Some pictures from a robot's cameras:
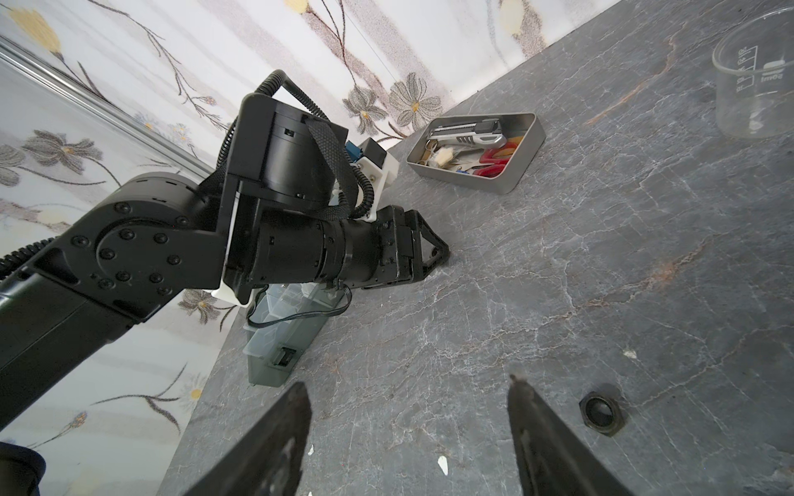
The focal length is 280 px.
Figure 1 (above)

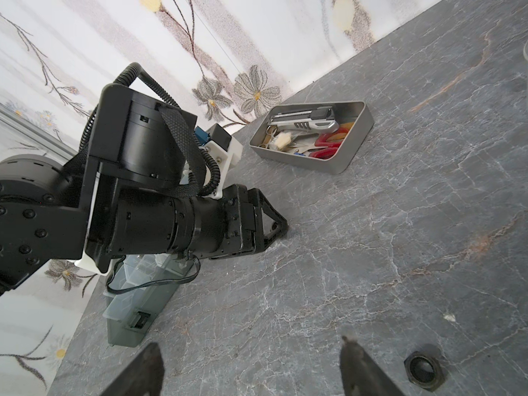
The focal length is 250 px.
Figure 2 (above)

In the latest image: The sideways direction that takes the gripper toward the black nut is right.
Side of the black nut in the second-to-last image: right.
